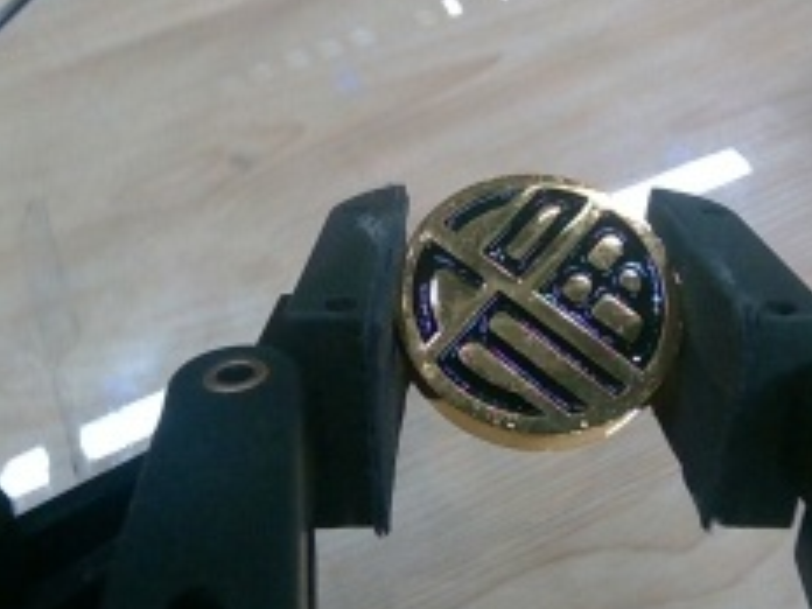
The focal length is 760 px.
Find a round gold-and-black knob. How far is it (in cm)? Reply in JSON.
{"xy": [537, 313], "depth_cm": 8.7}
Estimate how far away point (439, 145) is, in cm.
23.9
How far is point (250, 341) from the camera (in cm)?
20.2
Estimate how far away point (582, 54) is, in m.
0.262
